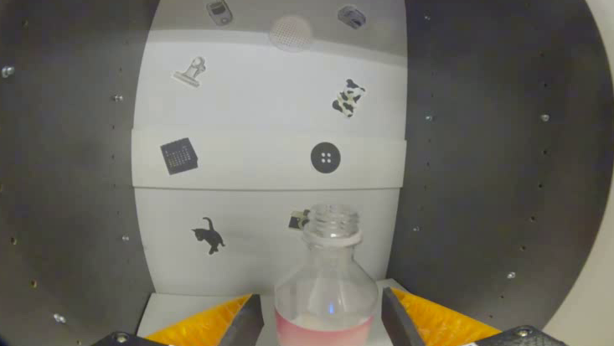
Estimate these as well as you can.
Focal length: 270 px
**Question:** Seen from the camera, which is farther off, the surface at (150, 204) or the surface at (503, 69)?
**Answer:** The surface at (150, 204).

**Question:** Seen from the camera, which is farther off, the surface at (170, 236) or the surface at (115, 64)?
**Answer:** The surface at (170, 236).

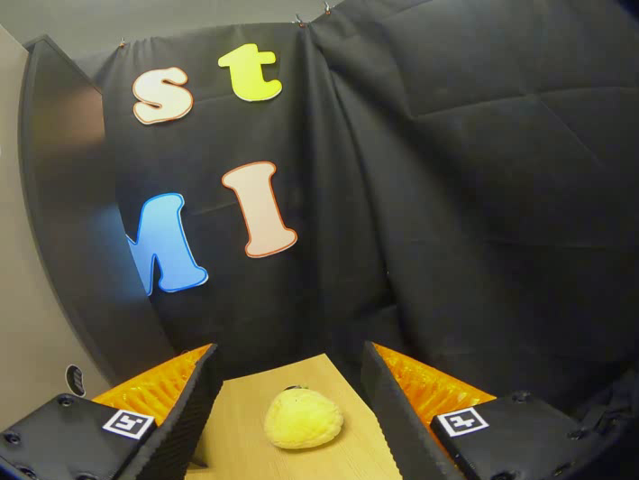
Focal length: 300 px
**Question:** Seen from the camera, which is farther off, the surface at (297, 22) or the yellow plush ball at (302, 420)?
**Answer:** The surface at (297, 22).

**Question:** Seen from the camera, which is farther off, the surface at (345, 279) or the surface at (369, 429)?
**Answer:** The surface at (345, 279).

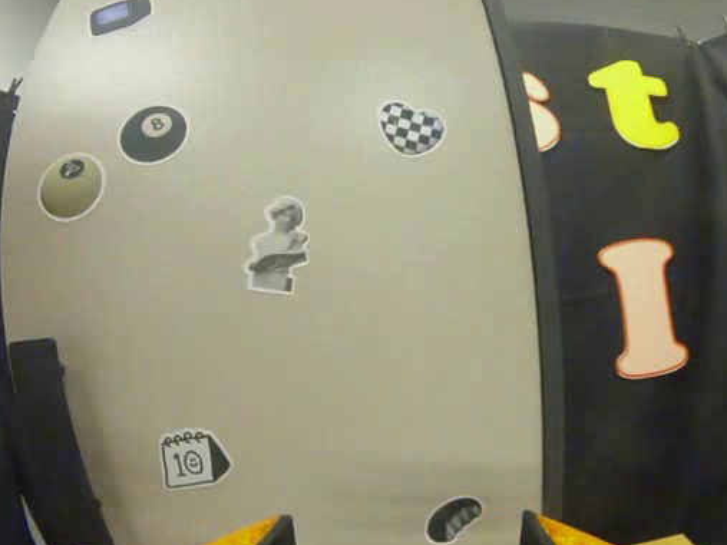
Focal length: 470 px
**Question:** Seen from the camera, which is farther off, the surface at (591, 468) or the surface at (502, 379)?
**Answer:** The surface at (591, 468).

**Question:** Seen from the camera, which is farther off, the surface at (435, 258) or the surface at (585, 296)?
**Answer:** The surface at (585, 296).

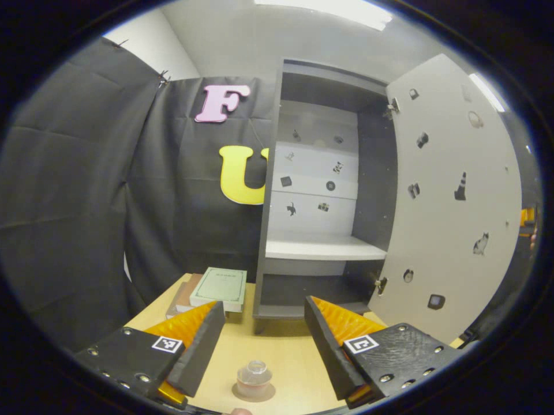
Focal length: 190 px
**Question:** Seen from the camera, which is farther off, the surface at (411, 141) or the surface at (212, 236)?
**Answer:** The surface at (212, 236).

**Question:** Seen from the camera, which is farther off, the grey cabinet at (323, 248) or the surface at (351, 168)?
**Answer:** The surface at (351, 168).

